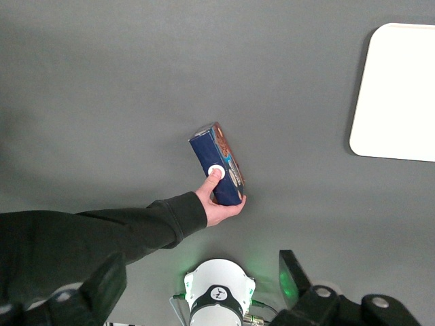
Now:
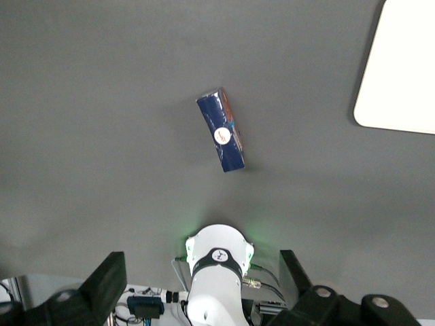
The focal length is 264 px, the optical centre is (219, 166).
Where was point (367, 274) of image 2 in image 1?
out of view
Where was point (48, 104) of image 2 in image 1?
out of view
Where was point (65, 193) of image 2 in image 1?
out of view
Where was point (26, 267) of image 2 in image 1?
out of view
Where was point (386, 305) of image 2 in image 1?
on the gripper
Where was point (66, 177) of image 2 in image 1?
out of view
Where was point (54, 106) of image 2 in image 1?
out of view
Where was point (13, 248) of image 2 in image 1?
out of view
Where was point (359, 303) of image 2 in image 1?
on the gripper
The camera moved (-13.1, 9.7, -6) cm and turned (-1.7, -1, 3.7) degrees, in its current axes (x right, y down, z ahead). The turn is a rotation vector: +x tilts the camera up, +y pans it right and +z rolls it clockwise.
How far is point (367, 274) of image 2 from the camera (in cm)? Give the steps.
Match in image 1: out of view, so can't triangulate
Depth by eye ≈ 72.0 cm
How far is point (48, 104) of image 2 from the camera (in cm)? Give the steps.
Match in image 1: out of view, so can't triangulate
Depth by eye ≈ 61.5 cm
